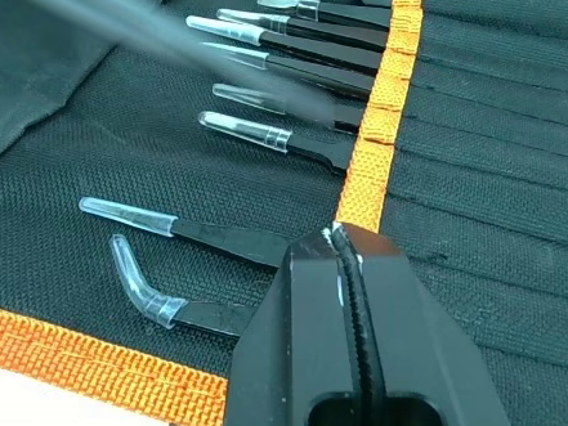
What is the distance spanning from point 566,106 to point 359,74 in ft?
0.205

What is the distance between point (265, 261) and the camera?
0.117 metres

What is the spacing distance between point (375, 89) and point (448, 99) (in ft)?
0.073

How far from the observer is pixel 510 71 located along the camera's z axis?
0.522 ft

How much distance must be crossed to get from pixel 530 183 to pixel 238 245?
7.8cm

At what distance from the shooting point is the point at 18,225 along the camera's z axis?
12.2 cm

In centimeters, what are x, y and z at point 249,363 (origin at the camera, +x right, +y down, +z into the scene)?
(-0.4, 1.9, 6.3)

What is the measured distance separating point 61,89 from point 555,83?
0.152 m

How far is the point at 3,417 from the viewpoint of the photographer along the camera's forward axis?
97 mm

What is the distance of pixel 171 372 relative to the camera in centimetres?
10.2

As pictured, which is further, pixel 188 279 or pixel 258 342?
pixel 188 279

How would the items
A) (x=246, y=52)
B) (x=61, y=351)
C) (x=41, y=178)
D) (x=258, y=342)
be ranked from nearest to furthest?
(x=258, y=342) < (x=61, y=351) < (x=41, y=178) < (x=246, y=52)

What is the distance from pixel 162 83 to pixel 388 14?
81 millimetres

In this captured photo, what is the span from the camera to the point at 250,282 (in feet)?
0.380

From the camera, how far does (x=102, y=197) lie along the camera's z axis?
12.8 cm

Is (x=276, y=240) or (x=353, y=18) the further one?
(x=353, y=18)

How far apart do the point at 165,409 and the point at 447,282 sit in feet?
0.216

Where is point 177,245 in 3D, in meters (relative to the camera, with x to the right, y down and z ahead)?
(-0.025, 0.008, 0.119)

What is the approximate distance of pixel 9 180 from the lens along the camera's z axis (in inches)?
5.05

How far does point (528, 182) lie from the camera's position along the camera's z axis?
133mm

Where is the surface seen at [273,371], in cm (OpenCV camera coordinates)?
(-0.1, 1.9, 6.2)

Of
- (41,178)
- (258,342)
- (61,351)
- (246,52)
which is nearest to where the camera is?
(258,342)

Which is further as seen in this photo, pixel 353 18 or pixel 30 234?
pixel 353 18
